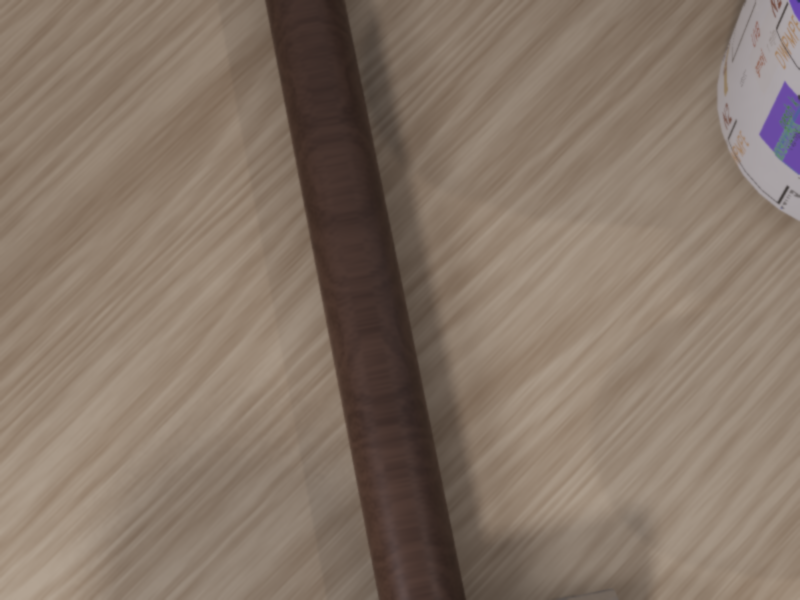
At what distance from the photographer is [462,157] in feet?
1.902

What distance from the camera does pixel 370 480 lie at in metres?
0.532

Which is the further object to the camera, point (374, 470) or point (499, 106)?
point (499, 106)

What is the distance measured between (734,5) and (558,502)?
17.3 centimetres

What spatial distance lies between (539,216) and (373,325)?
0.071 metres

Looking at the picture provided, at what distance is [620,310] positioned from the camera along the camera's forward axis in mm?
566

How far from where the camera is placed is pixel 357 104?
56.3cm

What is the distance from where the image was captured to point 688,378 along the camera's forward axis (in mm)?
560

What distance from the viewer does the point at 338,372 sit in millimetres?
545

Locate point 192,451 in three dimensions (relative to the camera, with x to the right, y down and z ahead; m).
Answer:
(-0.064, 0.046, 0.558)

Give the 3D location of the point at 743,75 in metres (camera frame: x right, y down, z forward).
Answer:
(0.100, -0.065, 0.530)

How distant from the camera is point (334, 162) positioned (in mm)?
553

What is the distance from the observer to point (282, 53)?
569 mm

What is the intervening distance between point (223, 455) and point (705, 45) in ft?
0.664

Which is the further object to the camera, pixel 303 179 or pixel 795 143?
pixel 303 179

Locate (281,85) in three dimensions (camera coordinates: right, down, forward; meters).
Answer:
(-0.037, -0.068, 0.573)

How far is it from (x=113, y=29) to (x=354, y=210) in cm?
11.0

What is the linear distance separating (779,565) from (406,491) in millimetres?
115

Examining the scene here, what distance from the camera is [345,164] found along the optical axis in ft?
1.815

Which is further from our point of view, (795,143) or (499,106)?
(499,106)

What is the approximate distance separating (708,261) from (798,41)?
112mm
